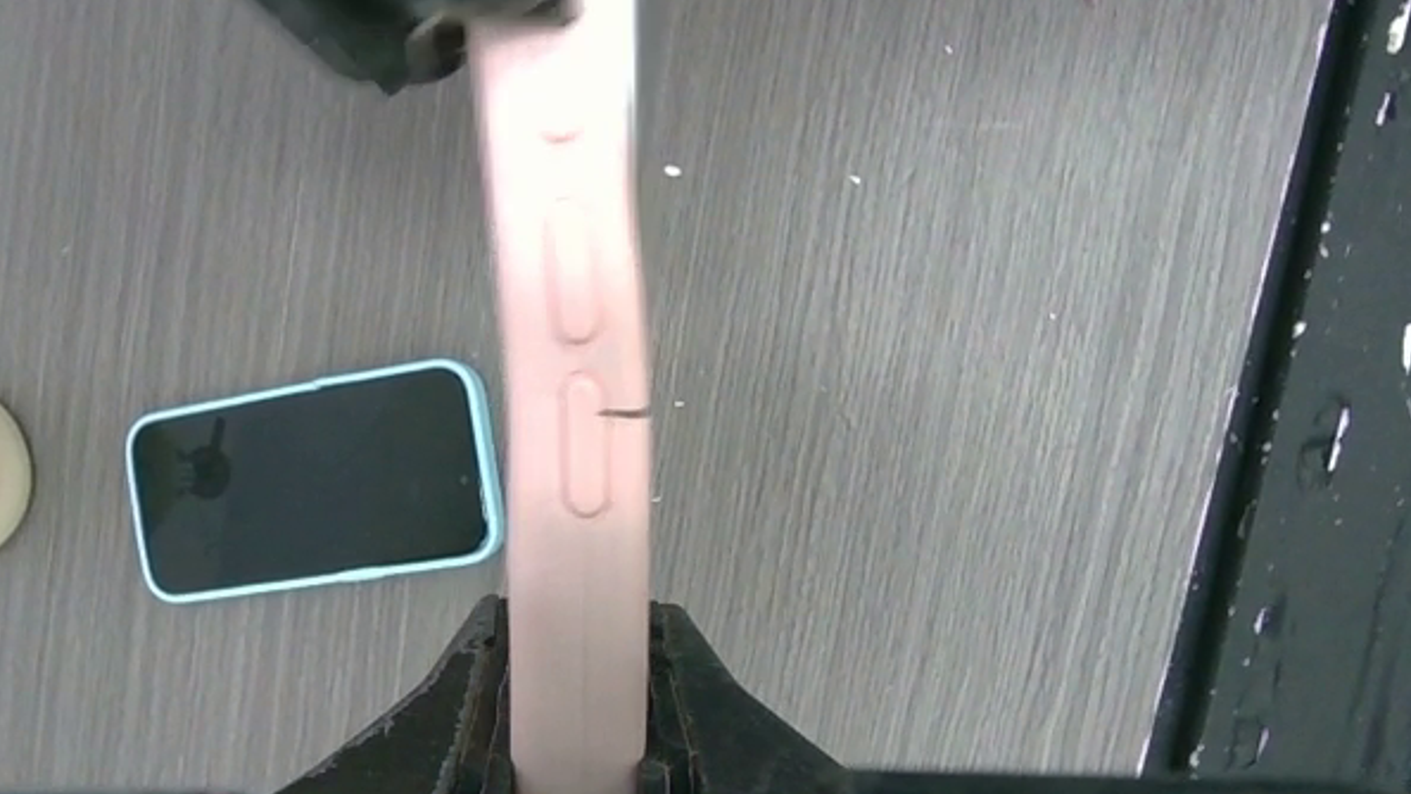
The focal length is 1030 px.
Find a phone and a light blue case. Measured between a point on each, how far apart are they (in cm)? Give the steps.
Phone: at (312, 483), depth ≈ 38.9 cm
Light blue case: at (424, 364), depth ≈ 37.4 cm
Gap in the image plane ≈ 6.2 cm
Depth gap = 38.9 − 37.4 = 1.5 cm
Straight-line distance = √(gap in the image plane² + depth gap²) = √(6.2² + 1.5²) = 6.4 cm
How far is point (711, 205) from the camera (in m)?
0.355
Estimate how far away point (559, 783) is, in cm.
8.7
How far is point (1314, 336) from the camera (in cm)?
31.2
